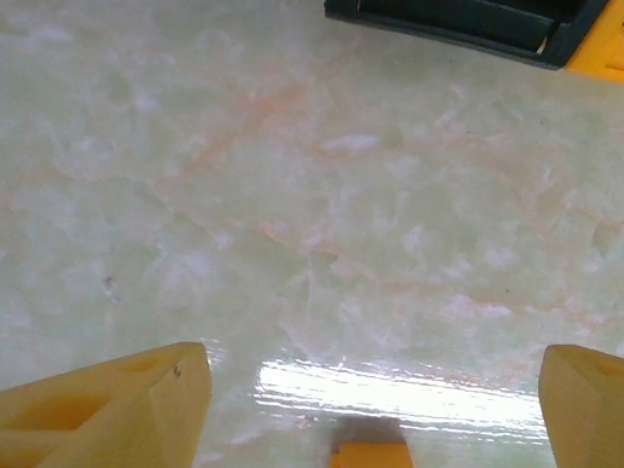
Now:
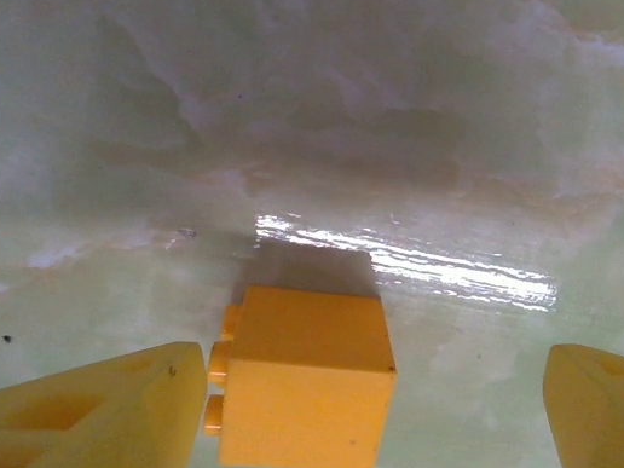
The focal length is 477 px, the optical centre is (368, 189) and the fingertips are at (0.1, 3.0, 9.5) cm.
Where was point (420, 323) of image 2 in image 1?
[428, 455]
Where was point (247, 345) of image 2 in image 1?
out of view
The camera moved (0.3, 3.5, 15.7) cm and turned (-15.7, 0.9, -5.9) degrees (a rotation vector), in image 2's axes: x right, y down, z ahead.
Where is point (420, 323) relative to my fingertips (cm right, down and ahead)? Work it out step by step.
Match in image 1: (428, 455)
Lens distortion: small, but there's too little parallax to triangulate reliably
Depth ~ 14.2 cm
Right of the camera = (x - centre x) * depth / focal length = (420 - 368) * 14.2 / 477 = 1.5 cm
Down from the camera = (y - centre y) * depth / focal length = (323 - 189) * 14.2 / 477 = 4.0 cm
From the fingertips = (right, down, depth) - fingertips = (1.5, 4.0, 14.2) - (0.1, 3.0, 9.5) = (1.4, 1.0, 4.7) cm
Between the fingers? no
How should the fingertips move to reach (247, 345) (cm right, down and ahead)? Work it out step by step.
Match in image 1: out of view, so can't triangulate
Depth ~ 10.9 cm
Right of the camera = (x - centre x) * depth / focal length = (247 - 368) * 10.9 / 477 = -2.8 cm
Down from the camera = (y - centre y) * depth / focal length = (345 - 189) * 10.9 / 477 = 3.6 cm
From the fingertips = (right, down, depth) - fingertips = (-2.8, 3.6, 10.9) - (0.1, 3.0, 9.5) = (-2.9, 0.6, 1.4) cm
Between the fingers? maybe
